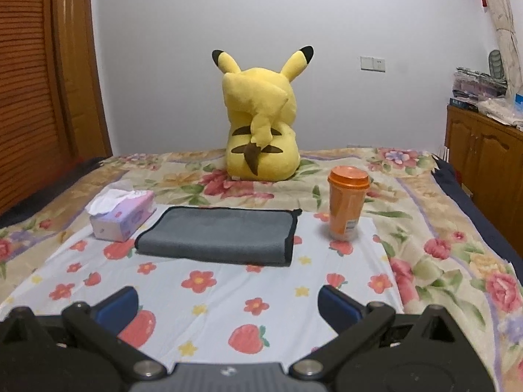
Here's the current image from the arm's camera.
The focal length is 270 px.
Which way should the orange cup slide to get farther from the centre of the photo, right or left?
right
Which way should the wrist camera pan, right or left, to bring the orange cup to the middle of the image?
right
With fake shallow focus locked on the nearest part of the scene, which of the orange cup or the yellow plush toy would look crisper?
the orange cup
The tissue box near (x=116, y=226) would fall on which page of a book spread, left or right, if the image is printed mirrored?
right
